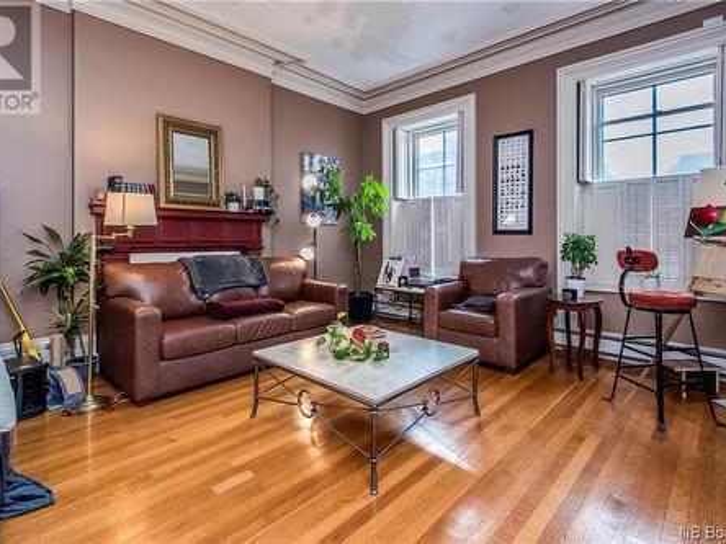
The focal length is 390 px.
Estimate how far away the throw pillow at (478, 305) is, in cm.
345.9
